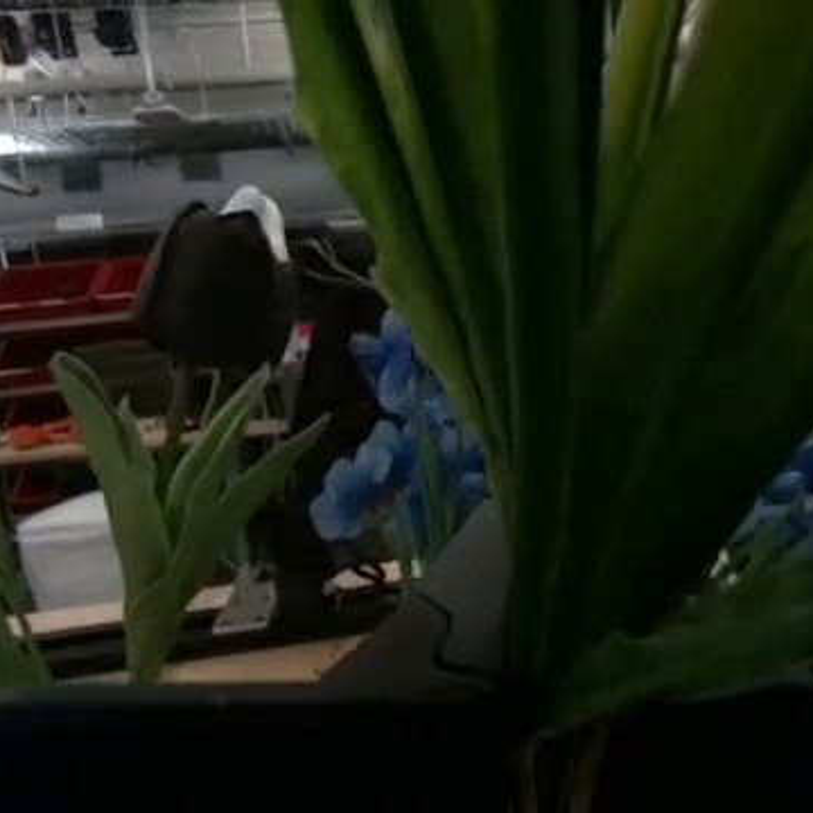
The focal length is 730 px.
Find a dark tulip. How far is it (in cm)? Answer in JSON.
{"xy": [217, 303], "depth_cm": 20.2}
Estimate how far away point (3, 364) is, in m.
3.370
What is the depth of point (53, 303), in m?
3.393
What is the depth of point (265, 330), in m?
0.223
